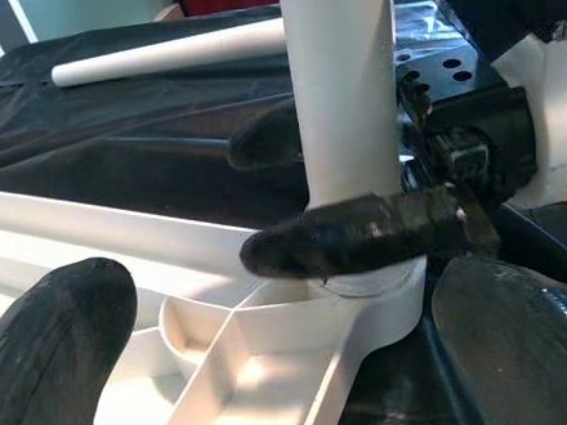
Which one is more in the foreground, the point at (371, 95) or the point at (39, 88)?
The point at (371, 95).
Which one is more in the foreground, the point at (200, 283) or the point at (293, 380)?
The point at (293, 380).
Which one is more in the foreground, the point at (394, 385) or the point at (85, 384)?
The point at (85, 384).
How far away from the viewer does the point at (213, 396) sit?
About 0.185 m.
From the point at (39, 88), how far is the point at (213, 396)?
About 0.416 m.
Let me check the distance from the point at (293, 380) to the point at (394, 385).
About 0.039 m.
Give the 3D distance separating the point at (200, 283) and the point at (371, 95).
About 0.129 m.
